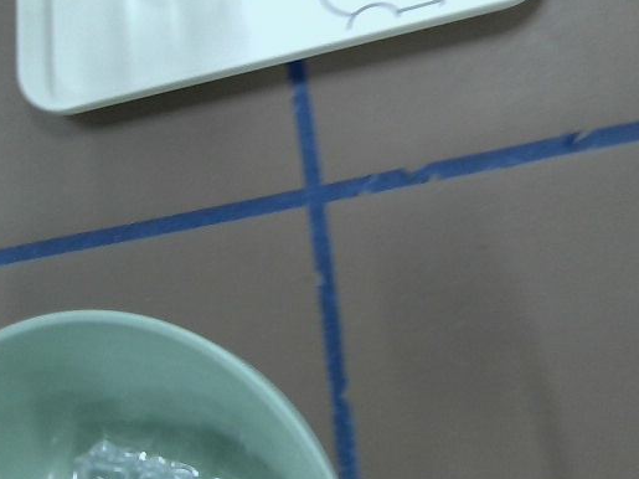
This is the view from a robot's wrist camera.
Prompt: Please determine whether the surface at (147, 36) is closer to the camera than the surface at (439, 367). Write 1 for yes and 0 for no.
Response: 0

Prompt: please estimate depth for the surface at (386, 417)
In mm, please. Reply in plain English.
Response: 281 millimetres, roughly.

Prompt: Distance from camera: which is greater, the surface at (106, 50) or the surface at (410, 186)? Reply in plain English.
Response: Farther: the surface at (106, 50)

